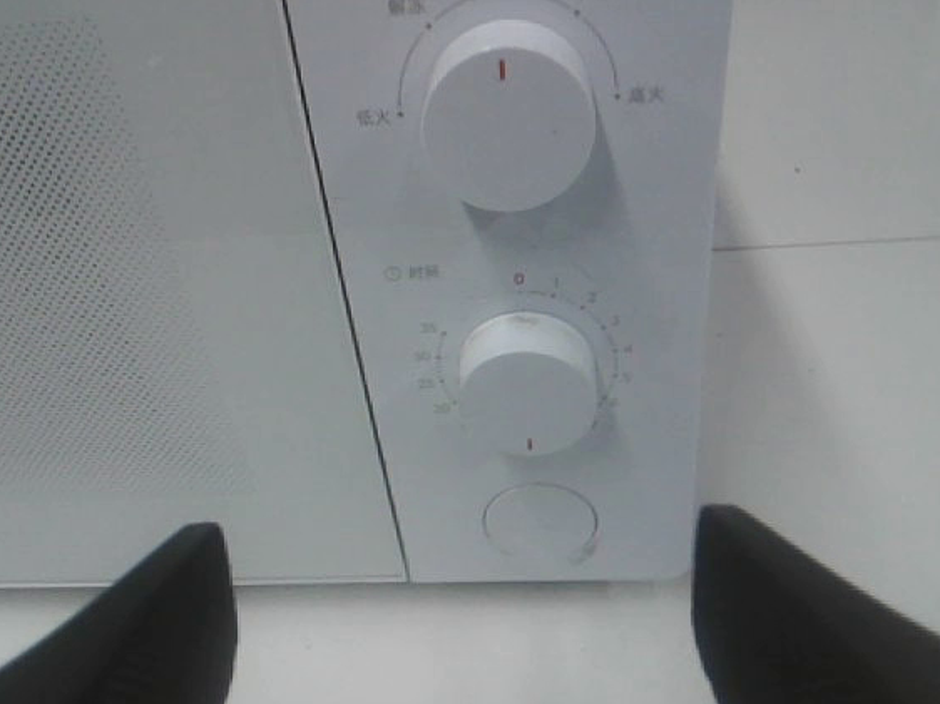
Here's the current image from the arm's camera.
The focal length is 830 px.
(1) gripper to the power knob at column 509, row 109: go left or go right? Format: JSON
Solution: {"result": "right"}
(2) Determine if the timer knob at column 529, row 382 is positioned left of the end effector. Format: JSON
Solution: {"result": false}
(3) How far do I need to slide sideways to line up with the round door button in inches? Format: JSON Count right as positive.
Solution: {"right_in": 1.2}
(4) Distance from the jaw tips to the round door button along the approach axis in inches? Format: JSON
Solution: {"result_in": 4.9}
(5) How far ahead of your fingertips is the power knob at column 509, row 109, counting only the way the gripper faces in inches? Format: JSON
Solution: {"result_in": 2.9}
